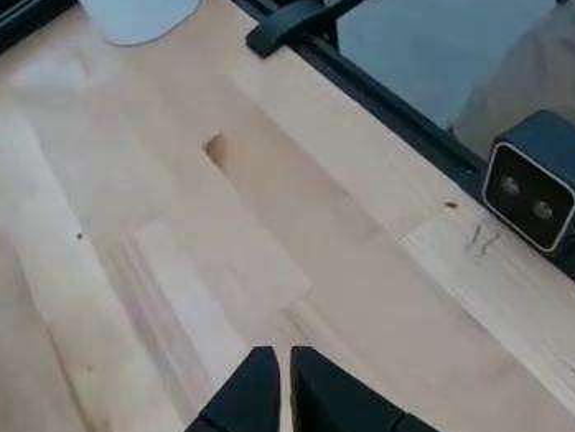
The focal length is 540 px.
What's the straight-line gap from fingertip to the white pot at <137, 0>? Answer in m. ~0.363 m
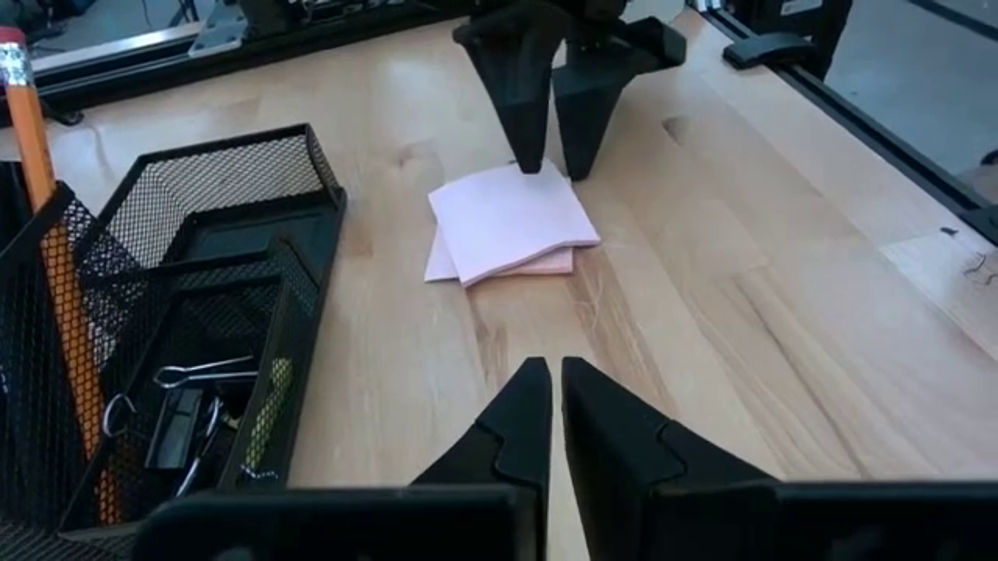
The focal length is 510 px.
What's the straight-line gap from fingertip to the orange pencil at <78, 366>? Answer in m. ~0.183 m
